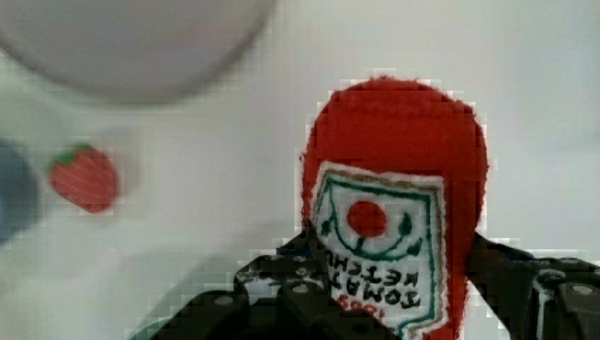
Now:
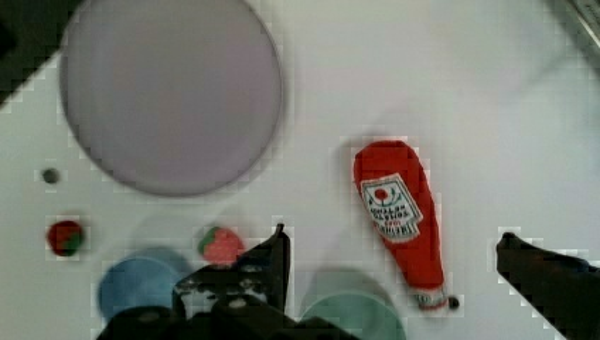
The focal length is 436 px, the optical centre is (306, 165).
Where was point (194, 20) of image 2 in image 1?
out of view
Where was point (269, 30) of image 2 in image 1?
out of view
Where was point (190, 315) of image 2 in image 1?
on the gripper
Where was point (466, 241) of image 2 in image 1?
out of view
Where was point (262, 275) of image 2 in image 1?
on the gripper
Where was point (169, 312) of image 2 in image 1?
on the gripper
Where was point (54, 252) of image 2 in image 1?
out of view
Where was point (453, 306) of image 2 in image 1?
out of view
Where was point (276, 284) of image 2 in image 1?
on the gripper
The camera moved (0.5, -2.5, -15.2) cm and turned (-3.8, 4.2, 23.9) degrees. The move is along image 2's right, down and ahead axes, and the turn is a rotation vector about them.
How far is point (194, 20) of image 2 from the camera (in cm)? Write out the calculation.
In image 1: out of view, so can't triangulate
Depth ≈ 43.4 cm
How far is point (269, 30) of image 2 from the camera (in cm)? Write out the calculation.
In image 1: out of view, so can't triangulate
Depth ≈ 45.4 cm
